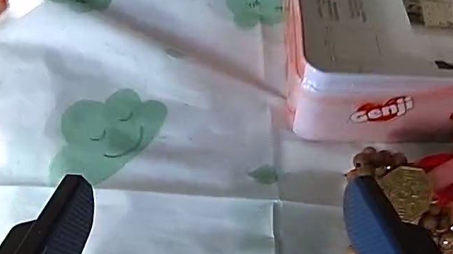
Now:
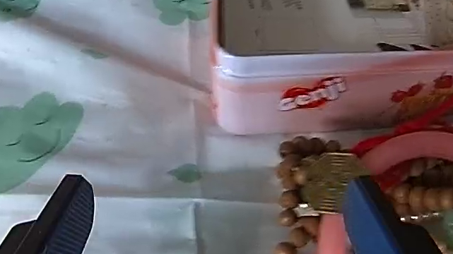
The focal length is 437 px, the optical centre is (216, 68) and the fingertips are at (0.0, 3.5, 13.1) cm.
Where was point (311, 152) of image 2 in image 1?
[381, 163]
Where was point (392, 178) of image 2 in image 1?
[452, 192]
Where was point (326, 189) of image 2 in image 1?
[396, 200]
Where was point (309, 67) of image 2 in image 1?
[382, 85]
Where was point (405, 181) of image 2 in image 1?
out of view
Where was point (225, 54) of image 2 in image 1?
[309, 68]
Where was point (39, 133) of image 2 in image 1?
[123, 129]
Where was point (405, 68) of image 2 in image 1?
out of view
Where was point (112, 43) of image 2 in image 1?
[186, 42]
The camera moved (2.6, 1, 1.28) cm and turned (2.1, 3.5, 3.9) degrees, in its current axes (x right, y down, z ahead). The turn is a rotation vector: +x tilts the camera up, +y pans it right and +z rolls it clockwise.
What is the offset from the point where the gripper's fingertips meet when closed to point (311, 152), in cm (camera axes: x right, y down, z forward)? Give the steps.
In image 1: (381, 163)
Lens distortion: too large to triangulate
Depth by eye ≈ 15.8 cm
Right of the camera ≈ 3.5 cm
Down from the camera ≈ 3.2 cm
Offset = (right, down, depth) − fingertips = (3.5, 3.2, 15.8) − (0.0, 3.5, 13.1) = (3.5, -0.3, 2.7) cm
Between the fingers? no
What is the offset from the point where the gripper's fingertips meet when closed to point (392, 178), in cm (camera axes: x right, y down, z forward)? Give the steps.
In image 1: (452, 192)
Lens distortion: too large to triangulate
Depth by eye ≈ 14.0 cm
Right of the camera ≈ 6.1 cm
Down from the camera ≈ 3.8 cm
Offset = (right, down, depth) − fingertips = (6.1, 3.8, 14.0) − (0.0, 3.5, 13.1) = (6.1, 0.3, 0.9) cm
Between the fingers? no
